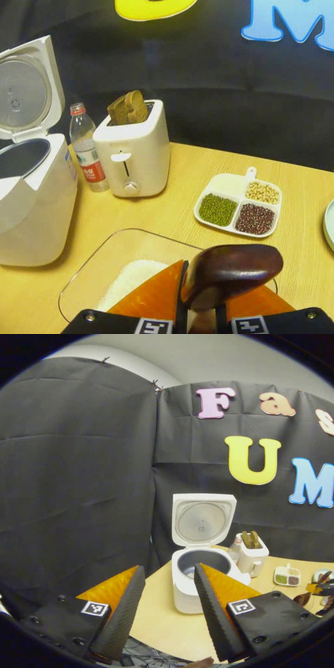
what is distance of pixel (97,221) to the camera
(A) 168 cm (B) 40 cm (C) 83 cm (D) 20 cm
B
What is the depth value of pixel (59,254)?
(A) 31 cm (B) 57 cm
A
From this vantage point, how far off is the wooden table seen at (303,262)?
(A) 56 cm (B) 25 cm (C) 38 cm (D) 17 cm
B
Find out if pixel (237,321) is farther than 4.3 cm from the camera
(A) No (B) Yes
B
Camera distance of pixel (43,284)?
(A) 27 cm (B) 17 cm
A
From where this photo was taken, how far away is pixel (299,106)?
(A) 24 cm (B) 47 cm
B
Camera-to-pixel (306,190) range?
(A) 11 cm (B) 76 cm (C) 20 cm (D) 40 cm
D
